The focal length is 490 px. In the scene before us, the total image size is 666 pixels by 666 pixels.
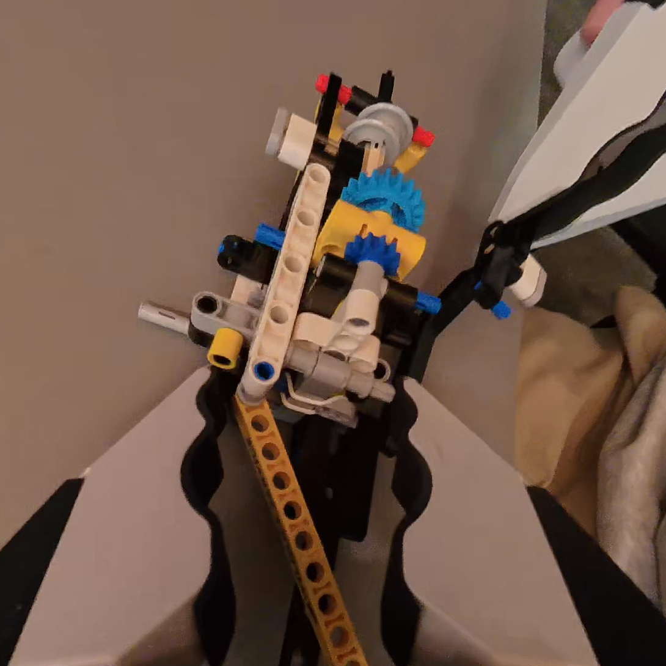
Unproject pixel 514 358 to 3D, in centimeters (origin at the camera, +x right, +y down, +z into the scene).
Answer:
(8.7, 1.6, 24.4)

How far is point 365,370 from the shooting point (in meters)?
0.129

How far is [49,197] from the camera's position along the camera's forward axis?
14.8cm

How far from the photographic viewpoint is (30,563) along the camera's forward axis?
69 mm

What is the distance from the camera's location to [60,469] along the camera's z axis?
0.121 m

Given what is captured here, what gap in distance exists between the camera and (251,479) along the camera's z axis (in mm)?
147

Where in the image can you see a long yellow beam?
[302, 549]

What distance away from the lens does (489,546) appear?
0.075 meters

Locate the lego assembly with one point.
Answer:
(340, 250)

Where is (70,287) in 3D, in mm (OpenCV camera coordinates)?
(-74, -11, 141)

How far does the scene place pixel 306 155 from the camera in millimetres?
152

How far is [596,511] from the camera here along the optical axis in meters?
0.267
